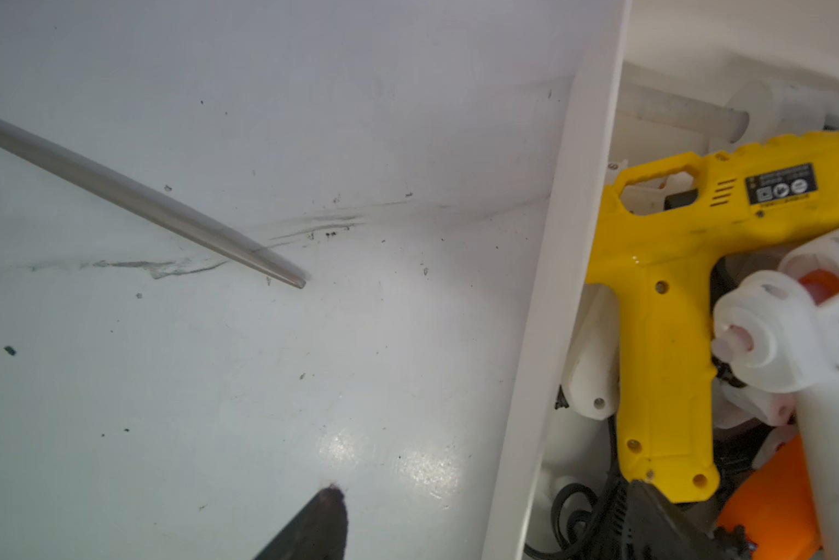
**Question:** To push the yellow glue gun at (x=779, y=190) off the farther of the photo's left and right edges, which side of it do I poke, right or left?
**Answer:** right

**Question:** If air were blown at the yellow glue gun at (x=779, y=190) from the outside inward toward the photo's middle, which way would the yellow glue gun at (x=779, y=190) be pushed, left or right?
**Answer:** left

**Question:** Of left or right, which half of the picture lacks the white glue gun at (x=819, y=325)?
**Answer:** left

